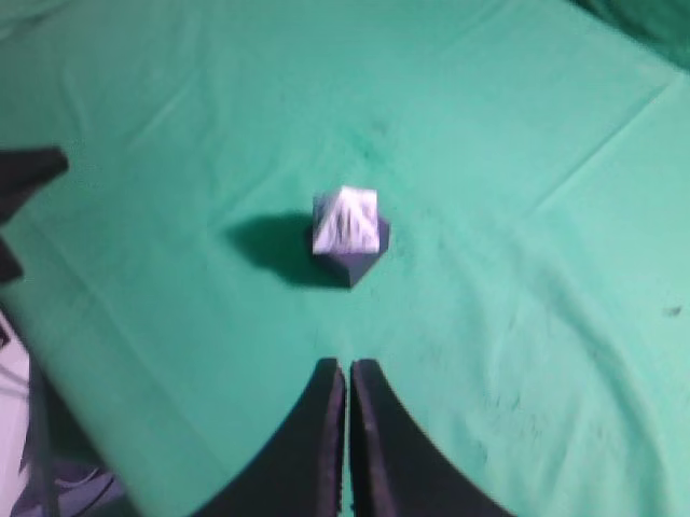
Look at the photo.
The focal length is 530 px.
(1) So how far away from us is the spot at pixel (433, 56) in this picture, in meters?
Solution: Approximately 0.677 meters.
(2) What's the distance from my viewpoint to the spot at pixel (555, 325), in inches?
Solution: Roughly 20.0 inches from the viewpoint.
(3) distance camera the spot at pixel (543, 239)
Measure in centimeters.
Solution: Estimated at 55.1 centimeters.
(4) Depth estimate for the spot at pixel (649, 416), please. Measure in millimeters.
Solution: It's roughly 468 millimeters from the lens.
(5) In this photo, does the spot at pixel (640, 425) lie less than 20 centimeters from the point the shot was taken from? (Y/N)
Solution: N.
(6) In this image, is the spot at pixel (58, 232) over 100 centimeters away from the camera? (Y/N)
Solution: N.
